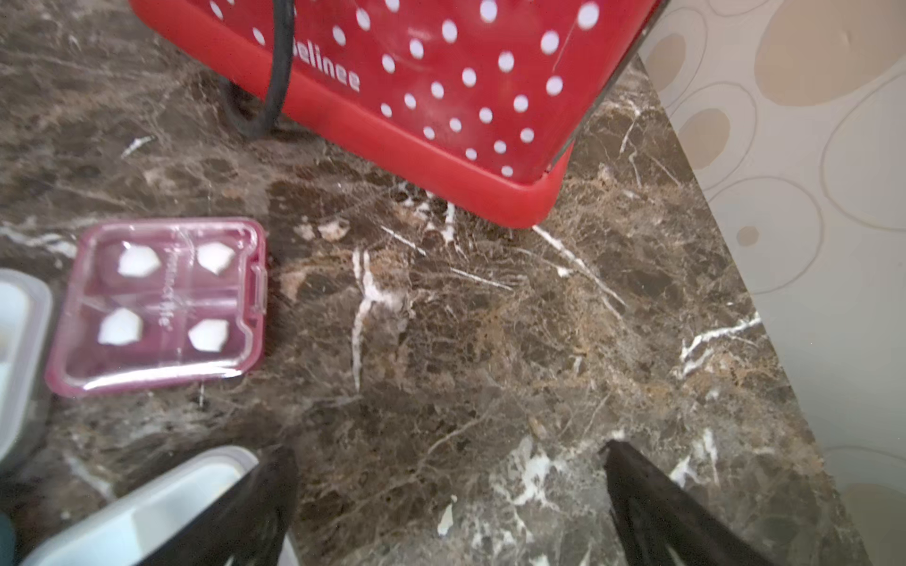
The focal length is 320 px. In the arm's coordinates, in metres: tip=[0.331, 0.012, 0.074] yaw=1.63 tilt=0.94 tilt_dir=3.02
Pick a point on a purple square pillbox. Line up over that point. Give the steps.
Purple square pillbox: pixel (159, 303)
Going straight down, the gripper lands at: (422, 455)
Error right in the picture ≈ -0.124 m
Error up in the picture ≈ 0.057 m
Picture right, in the arm's axes = (cos(yaw), sin(yaw)) = (cos(1.63), sin(1.63)) = (-0.059, 0.998)
Picture up, in the arm's axes = (-sin(yaw), cos(yaw)) = (-0.998, -0.059)
Move = error right * picture right + error up * picture up = -0.124 * (-0.059, 0.998) + 0.057 * (-0.998, -0.059) = (-0.050, -0.127) m
Target = tip + move = (0.331, 0.012) + (-0.050, -0.127) = (0.281, -0.115) m
Length of the move = sqrt((-0.050)^2 + (-0.127)^2) = 0.136 m
Lined up before the move (within 0.02 m)? 0.136 >= 0.02, so no
